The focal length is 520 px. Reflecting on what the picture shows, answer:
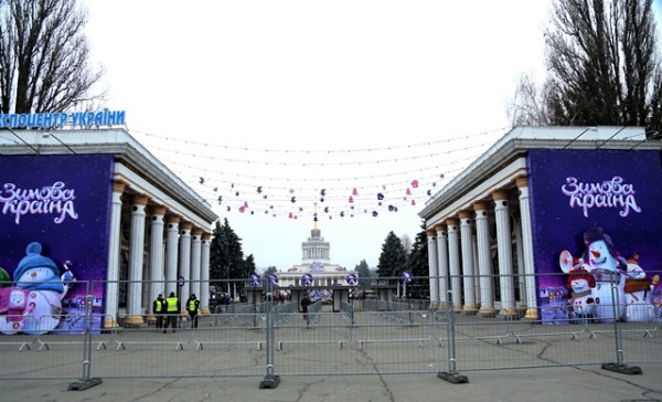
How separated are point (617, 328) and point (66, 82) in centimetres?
3208

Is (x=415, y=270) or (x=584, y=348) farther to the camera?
(x=415, y=270)

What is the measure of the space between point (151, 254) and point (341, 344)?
59.1 ft

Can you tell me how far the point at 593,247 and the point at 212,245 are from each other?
193 feet

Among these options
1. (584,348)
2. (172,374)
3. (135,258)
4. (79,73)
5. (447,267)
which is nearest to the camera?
(172,374)

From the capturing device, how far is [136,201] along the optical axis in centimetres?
2681

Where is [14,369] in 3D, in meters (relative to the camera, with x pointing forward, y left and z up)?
(11.48, 6.99, -3.72)

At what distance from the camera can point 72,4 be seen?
2981cm

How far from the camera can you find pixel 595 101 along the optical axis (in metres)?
31.1

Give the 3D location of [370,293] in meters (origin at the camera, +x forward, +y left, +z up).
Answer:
(79.56, -6.00, -14.12)

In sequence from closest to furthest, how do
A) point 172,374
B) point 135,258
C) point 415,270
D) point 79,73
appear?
point 172,374, point 135,258, point 79,73, point 415,270

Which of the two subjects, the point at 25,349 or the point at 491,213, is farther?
the point at 491,213

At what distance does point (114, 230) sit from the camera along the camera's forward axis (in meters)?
22.9

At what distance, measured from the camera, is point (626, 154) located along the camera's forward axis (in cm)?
2414

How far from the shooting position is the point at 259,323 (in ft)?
66.6

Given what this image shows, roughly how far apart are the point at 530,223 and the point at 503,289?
4024mm

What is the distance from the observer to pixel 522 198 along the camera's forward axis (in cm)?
2402

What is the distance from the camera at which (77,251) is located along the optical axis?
22.2 metres

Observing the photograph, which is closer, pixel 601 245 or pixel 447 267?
pixel 601 245

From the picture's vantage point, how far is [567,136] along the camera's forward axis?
24625 millimetres

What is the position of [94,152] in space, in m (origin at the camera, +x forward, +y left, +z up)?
(22.86, 10.42, 2.11)

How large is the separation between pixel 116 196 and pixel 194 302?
19.5 ft

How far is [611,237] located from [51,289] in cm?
2453
